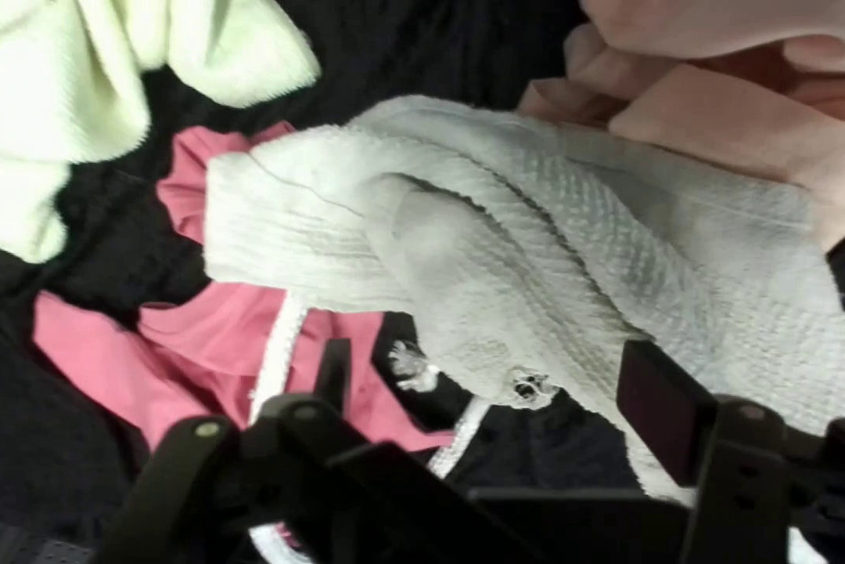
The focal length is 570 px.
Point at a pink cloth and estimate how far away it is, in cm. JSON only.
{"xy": [763, 108], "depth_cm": 18.4}
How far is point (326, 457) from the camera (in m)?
0.100
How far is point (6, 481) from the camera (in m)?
0.451
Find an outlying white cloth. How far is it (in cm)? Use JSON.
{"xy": [561, 241], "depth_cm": 18.1}
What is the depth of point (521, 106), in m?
0.256
